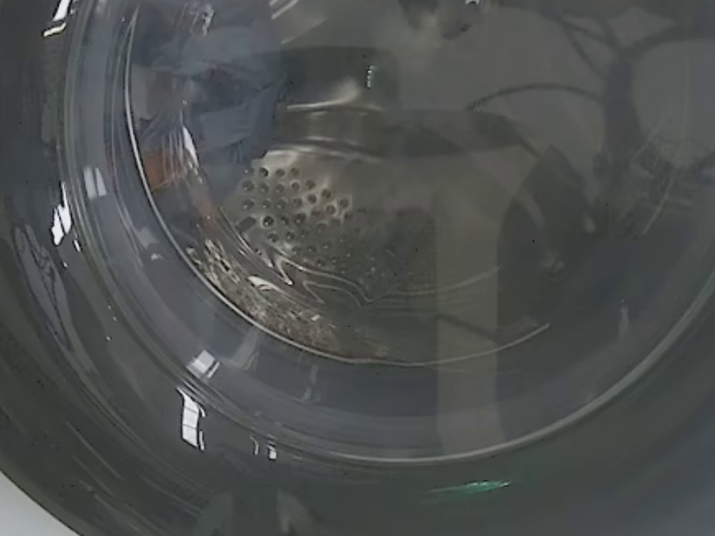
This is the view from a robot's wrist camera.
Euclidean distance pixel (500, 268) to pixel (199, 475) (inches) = 7
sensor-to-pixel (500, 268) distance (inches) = 15
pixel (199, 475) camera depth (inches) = 15
